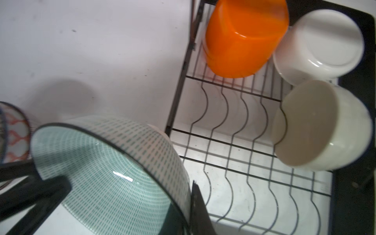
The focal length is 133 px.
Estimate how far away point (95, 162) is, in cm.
11.4
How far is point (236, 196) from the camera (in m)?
0.210
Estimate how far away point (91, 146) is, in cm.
10.7
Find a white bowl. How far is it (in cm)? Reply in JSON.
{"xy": [319, 44], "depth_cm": 19.0}
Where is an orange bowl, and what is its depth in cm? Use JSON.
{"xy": [244, 40], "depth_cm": 16.7}
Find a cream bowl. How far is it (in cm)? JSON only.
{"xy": [317, 125], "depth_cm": 16.2}
